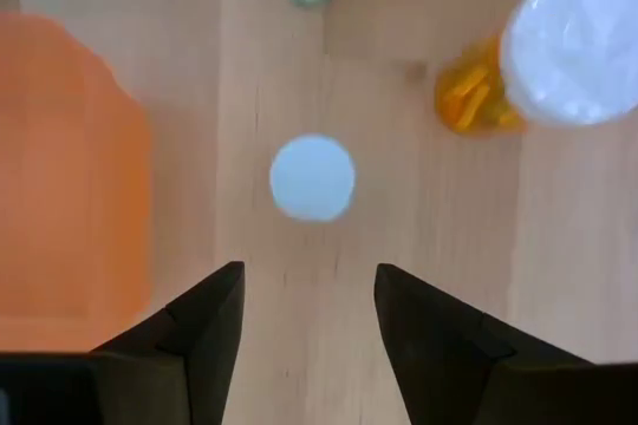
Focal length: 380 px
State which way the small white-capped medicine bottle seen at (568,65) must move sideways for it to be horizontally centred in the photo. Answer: Left.
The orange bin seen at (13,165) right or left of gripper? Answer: Left.
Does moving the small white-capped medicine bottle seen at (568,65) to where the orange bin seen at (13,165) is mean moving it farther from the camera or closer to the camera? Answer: Farther.
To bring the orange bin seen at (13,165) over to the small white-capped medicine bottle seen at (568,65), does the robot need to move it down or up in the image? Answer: Up.
